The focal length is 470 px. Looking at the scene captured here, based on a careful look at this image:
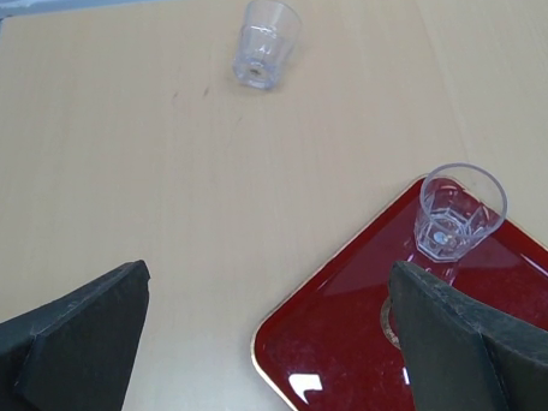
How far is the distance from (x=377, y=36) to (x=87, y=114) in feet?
1.08

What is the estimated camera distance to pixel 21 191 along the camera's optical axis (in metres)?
0.47

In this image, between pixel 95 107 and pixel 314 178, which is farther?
pixel 95 107

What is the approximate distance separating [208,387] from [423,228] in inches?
8.52

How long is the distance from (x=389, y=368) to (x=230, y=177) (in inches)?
8.79

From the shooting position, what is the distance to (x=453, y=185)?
0.42 metres

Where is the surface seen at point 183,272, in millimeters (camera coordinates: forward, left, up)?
(410, 79, -58)

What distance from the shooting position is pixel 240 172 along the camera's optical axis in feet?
1.49

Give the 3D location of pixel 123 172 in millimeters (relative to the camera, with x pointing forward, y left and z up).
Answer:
(465, 147, 32)

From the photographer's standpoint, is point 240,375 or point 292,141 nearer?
point 240,375

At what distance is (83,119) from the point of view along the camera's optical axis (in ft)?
1.65

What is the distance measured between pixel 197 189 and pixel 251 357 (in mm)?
166

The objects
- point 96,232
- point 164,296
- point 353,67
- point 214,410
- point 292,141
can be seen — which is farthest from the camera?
point 353,67

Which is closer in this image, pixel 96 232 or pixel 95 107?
pixel 96 232

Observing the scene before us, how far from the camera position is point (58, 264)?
42.3cm

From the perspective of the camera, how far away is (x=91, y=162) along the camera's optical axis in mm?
474

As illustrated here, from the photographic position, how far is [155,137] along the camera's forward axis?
482mm

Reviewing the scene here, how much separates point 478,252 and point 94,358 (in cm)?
35.7

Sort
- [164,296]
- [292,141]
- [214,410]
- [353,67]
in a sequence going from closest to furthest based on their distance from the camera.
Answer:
[214,410], [164,296], [292,141], [353,67]

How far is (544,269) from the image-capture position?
37.9 cm

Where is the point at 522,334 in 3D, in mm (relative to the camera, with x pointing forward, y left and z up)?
(84, -46, -24)

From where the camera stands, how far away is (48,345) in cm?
9.0

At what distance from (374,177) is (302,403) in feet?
0.69
